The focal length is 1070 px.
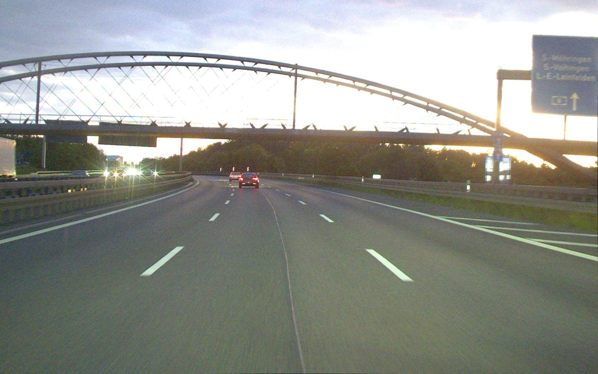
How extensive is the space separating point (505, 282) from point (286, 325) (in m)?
5.19

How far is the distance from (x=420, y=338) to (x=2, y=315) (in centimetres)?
454

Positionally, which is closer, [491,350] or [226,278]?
[491,350]

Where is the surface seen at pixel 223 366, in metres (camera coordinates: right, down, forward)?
(-0.58, 1.44, 8.45)

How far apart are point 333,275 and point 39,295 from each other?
4654 millimetres

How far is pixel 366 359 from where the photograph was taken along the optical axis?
874cm

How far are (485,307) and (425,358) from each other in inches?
141

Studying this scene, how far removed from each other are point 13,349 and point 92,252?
428 inches

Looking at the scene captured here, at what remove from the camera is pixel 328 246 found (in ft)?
70.5

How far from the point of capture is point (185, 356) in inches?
350

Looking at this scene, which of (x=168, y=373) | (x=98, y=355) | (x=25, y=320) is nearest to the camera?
(x=168, y=373)

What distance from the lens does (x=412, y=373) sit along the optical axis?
808 centimetres

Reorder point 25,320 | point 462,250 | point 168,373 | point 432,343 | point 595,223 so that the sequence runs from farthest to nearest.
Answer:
1. point 595,223
2. point 462,250
3. point 25,320
4. point 432,343
5. point 168,373

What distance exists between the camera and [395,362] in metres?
8.54

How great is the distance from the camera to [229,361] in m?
8.70

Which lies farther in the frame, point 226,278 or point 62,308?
point 226,278

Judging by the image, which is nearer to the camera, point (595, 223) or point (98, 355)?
point (98, 355)

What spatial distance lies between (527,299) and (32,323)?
19.4 ft

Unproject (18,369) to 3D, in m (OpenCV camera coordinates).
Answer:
(-2.14, 1.42, 8.21)

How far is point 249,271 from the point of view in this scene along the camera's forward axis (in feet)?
53.8

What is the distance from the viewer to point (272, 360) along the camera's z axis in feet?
28.6

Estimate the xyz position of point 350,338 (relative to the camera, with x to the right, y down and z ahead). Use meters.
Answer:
(0.50, 1.42, 9.85)

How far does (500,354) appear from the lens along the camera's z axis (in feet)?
29.7
